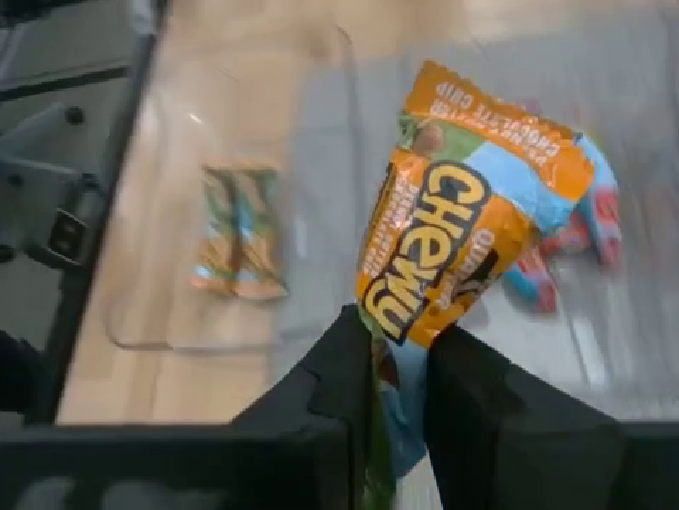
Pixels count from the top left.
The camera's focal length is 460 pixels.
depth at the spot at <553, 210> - 3.3in
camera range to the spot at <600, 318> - 12.5in
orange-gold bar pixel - <467, 213>
